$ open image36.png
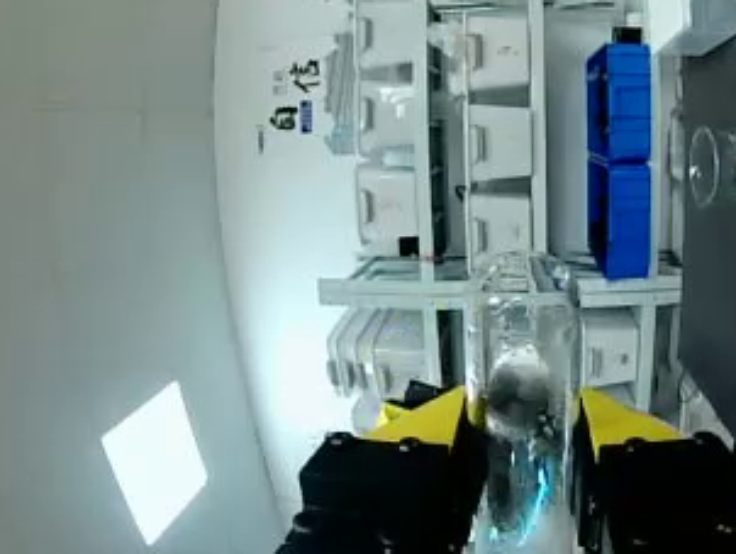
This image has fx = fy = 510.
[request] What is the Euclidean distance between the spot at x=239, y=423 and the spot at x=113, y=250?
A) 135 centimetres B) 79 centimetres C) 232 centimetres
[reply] A) 135 centimetres
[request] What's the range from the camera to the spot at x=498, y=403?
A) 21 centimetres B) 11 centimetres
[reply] B) 11 centimetres
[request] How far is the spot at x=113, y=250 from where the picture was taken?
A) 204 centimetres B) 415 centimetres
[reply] A) 204 centimetres
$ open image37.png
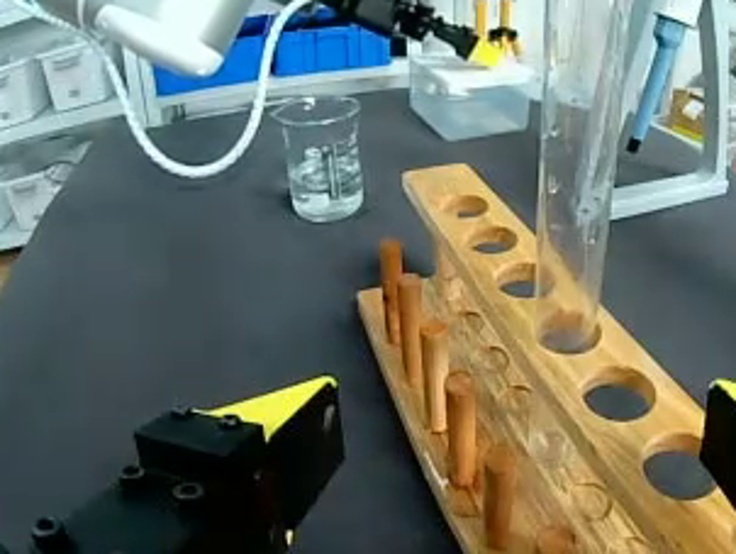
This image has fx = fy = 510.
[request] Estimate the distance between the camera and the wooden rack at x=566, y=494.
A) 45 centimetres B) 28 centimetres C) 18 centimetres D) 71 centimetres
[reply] C) 18 centimetres
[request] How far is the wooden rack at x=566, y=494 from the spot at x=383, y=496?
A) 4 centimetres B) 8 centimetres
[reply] B) 8 centimetres
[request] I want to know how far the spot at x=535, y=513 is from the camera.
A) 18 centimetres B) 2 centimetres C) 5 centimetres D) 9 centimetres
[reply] A) 18 centimetres
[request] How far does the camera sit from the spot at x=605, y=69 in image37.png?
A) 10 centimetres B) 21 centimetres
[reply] A) 10 centimetres
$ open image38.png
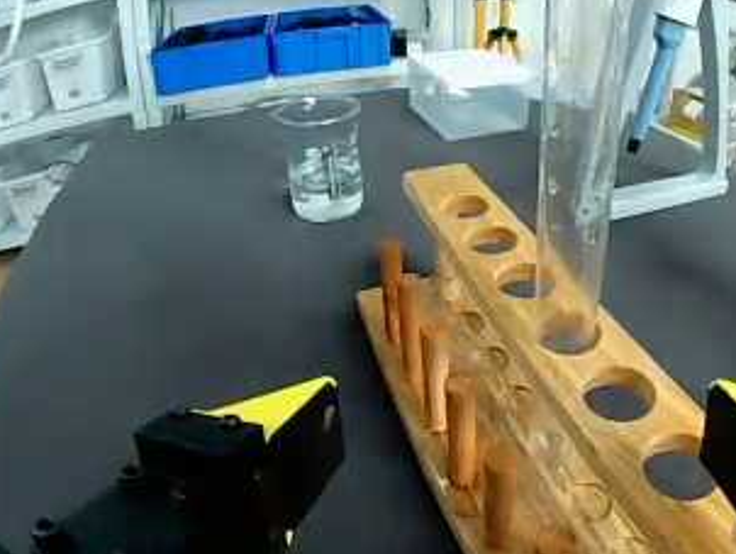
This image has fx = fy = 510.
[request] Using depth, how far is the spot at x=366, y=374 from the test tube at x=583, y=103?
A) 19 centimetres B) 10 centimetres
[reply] A) 19 centimetres
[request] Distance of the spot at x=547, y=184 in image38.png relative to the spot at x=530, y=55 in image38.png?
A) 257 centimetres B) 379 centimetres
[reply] A) 257 centimetres
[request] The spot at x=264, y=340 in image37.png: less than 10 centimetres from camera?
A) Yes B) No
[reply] B) No
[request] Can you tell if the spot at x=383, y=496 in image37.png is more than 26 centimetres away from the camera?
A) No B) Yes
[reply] A) No
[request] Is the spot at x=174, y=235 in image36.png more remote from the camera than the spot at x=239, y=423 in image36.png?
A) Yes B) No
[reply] B) No
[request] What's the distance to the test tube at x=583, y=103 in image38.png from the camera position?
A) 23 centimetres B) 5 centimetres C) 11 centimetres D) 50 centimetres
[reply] C) 11 centimetres
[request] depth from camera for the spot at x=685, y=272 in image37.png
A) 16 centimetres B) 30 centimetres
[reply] B) 30 centimetres
